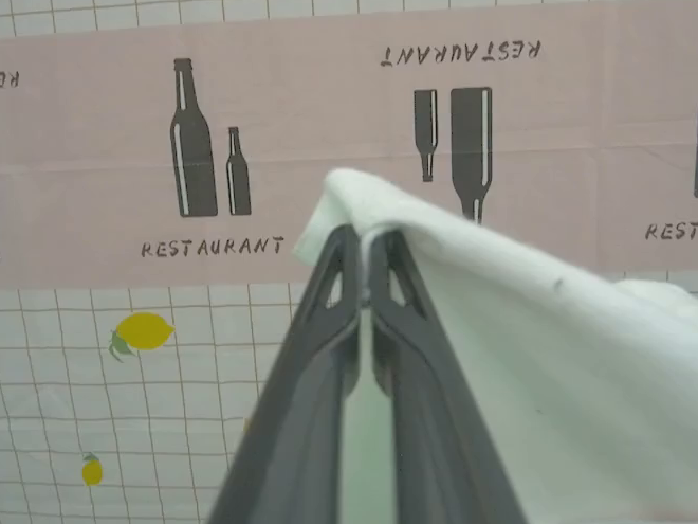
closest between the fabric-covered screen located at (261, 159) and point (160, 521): the fabric-covered screen located at (261, 159)
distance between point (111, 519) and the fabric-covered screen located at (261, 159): 552 mm
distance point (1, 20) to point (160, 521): 675 mm
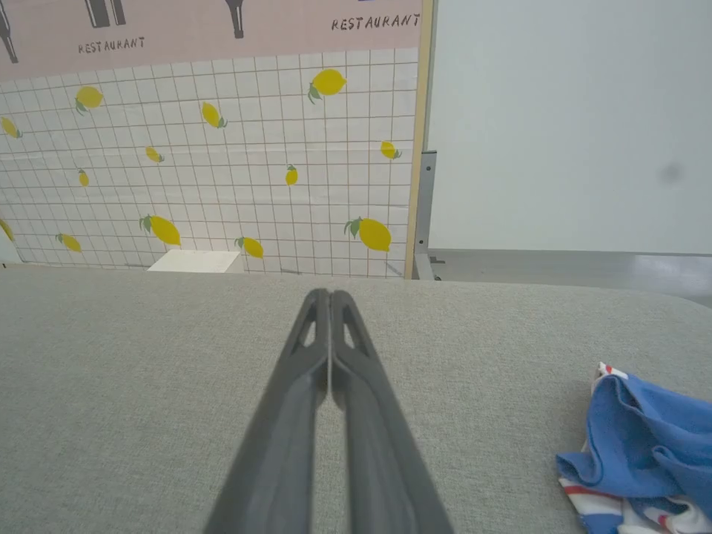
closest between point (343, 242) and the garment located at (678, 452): the garment located at (678, 452)
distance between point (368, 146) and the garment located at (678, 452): 756 mm
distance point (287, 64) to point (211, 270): 522 mm
